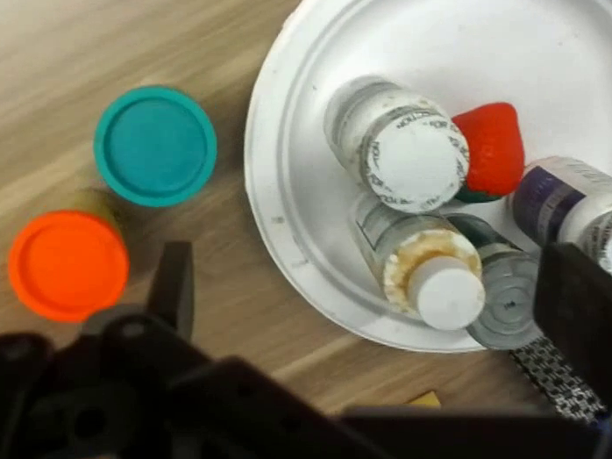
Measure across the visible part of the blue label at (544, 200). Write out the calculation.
Physical span ≈ 3.0 cm
Endpoints: (524, 232), (559, 179)
Span in pixels = √((559 − 524)² + (232 − 179)²) = 64 px
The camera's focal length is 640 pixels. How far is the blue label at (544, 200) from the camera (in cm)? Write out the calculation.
Depth = focal length × physical span / span in pixels = 640 × 3.0 / 64 = 30.0 cm
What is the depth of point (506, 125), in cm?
29.4
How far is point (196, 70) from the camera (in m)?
0.312
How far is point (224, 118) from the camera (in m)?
0.319
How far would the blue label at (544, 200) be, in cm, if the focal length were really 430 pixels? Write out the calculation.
Depth = focal length × physical span / span in pixels = 430 × 3.0 / 64 = 20.2 cm
